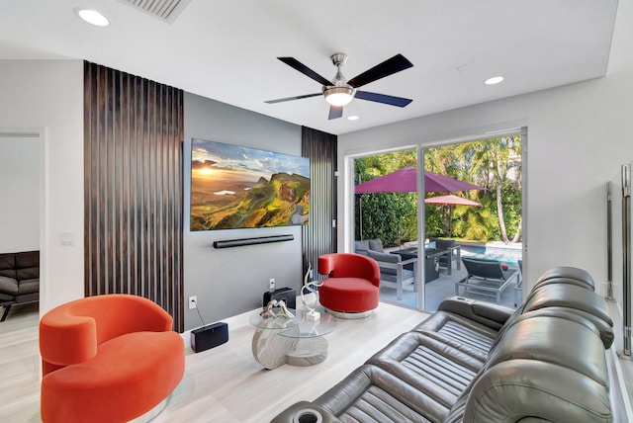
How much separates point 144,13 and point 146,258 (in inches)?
84.1

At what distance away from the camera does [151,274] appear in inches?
117

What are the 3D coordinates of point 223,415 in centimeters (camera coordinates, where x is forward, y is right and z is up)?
(206, -66, -143)

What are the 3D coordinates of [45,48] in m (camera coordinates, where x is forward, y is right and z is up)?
(2.28, -2.11, 1.26)

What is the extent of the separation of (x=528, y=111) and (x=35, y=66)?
4.67 metres

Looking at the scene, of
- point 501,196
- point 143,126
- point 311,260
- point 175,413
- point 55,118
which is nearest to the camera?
point 175,413

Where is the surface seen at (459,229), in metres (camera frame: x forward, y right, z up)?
(3.79, 1.85, -0.24)

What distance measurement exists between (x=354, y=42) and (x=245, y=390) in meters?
2.82

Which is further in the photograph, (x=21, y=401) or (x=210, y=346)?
(x=210, y=346)

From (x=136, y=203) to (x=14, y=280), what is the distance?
274cm

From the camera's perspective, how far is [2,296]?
12.0 ft

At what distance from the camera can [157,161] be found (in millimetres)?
3016

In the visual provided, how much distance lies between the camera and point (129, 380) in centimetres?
175

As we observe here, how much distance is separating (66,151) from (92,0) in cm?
134

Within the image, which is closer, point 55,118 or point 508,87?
point 55,118

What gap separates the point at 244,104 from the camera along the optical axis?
11.5 ft

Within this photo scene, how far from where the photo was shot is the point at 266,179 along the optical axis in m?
3.89

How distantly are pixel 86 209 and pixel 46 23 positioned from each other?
1401 millimetres

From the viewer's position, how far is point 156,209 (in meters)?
3.01

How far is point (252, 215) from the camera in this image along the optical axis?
3.78m

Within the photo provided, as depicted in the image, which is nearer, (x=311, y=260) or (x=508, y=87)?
(x=508, y=87)

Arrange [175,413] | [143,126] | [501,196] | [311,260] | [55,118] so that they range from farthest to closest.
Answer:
1. [311,260]
2. [501,196]
3. [143,126]
4. [55,118]
5. [175,413]

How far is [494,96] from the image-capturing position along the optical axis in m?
3.25
